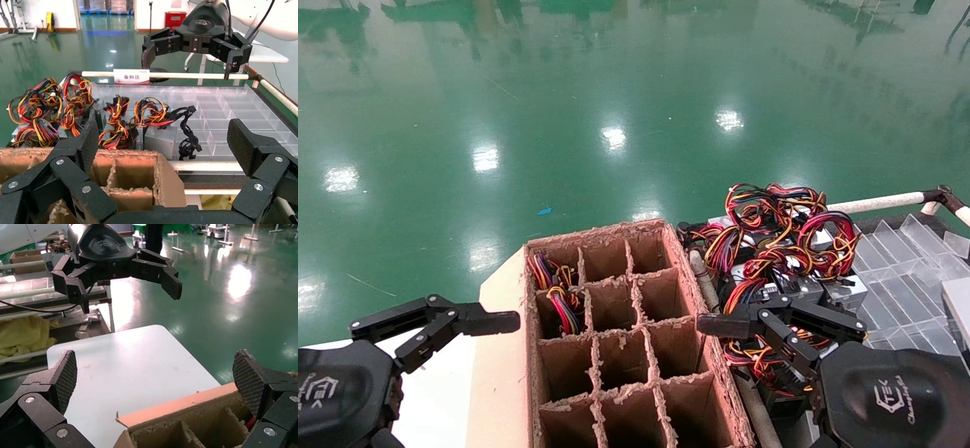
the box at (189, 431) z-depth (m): 0.419
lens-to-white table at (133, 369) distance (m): 0.963
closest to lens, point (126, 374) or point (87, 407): point (87, 407)
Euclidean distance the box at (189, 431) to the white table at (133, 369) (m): 0.561
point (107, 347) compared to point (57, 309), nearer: point (107, 347)
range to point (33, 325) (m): 1.500
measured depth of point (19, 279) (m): 1.592
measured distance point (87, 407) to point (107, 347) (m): 0.342
